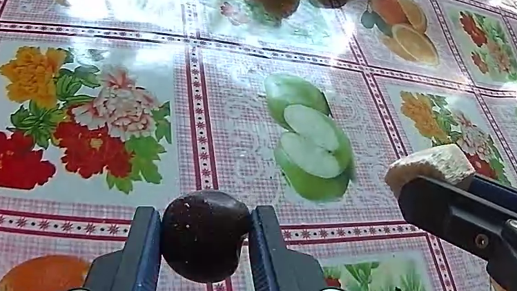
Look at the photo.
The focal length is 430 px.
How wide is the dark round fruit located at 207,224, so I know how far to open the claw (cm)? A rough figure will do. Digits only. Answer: 2
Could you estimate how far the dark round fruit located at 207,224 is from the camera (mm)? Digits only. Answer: 115
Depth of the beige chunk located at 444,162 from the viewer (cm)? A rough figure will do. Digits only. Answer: 14
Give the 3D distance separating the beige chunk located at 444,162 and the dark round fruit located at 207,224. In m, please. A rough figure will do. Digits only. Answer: 0.10
